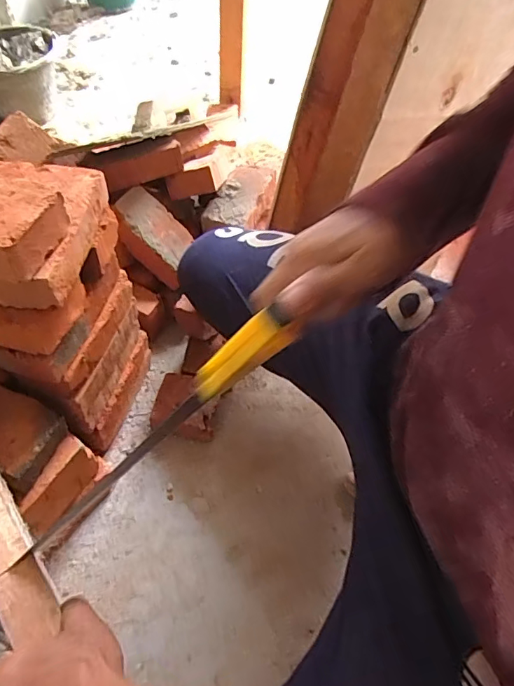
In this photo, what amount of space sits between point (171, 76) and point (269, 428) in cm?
126.5

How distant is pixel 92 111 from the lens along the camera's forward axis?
1.137 meters

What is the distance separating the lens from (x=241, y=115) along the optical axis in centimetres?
115.9

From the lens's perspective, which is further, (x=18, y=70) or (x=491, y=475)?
(x=18, y=70)

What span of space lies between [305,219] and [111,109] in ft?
2.777

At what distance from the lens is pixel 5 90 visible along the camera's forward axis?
93.5 centimetres

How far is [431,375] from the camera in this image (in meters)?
0.305

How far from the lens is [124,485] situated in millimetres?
644

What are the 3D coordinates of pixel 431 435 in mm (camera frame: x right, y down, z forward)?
(99, 51, 301)

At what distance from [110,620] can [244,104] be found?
111.2cm

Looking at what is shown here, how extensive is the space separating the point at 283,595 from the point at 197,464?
182 millimetres

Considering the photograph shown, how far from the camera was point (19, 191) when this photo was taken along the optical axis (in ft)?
1.243

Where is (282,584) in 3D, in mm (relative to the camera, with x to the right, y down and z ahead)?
(25, 274, 606)

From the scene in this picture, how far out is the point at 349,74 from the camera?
0.550 m

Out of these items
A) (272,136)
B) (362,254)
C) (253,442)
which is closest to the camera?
(362,254)

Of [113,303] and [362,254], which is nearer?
[362,254]

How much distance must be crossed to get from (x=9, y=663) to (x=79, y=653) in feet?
0.168

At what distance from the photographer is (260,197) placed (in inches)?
31.36

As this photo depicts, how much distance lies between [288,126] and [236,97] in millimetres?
278

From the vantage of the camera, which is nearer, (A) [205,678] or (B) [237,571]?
(A) [205,678]

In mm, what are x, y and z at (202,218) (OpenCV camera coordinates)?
(-92, -208, 774)

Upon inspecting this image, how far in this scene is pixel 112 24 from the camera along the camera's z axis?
137.7 centimetres

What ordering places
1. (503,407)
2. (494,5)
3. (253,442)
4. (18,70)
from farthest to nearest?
(18,70), (253,442), (494,5), (503,407)
